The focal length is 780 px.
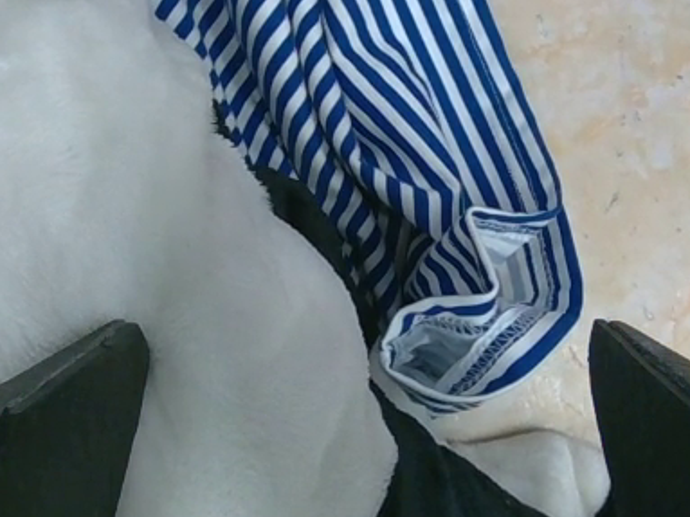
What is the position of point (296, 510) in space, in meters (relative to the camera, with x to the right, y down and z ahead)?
(-0.010, 0.051, 0.158)

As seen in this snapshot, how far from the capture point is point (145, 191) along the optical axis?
150 mm

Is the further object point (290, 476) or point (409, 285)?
point (409, 285)

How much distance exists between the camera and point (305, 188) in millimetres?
277

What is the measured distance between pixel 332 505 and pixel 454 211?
0.426 ft

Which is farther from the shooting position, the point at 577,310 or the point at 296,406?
the point at 577,310

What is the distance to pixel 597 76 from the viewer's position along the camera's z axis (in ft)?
1.11

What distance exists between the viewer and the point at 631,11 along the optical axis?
0.34 meters

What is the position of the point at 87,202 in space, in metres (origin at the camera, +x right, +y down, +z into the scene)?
(-0.047, -0.010, 0.143)

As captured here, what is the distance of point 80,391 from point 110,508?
0.085 ft

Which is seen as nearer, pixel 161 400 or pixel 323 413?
pixel 161 400

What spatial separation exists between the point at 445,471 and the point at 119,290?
0.12 m

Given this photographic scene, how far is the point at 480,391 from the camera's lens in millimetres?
248

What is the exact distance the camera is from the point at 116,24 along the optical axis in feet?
0.56

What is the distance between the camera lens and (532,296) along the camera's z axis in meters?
0.27

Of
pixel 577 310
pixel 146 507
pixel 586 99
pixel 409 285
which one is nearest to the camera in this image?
pixel 146 507

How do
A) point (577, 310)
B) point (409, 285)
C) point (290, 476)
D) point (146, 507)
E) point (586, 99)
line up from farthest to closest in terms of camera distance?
1. point (586, 99)
2. point (409, 285)
3. point (577, 310)
4. point (290, 476)
5. point (146, 507)

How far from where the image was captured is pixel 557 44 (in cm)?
33.6

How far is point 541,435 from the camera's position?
321 millimetres

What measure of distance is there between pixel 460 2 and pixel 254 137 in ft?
0.31

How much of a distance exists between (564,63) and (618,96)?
2.9 centimetres

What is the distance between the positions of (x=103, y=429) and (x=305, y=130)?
0.587ft

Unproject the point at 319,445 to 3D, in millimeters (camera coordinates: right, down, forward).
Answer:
(-5, 40, 168)
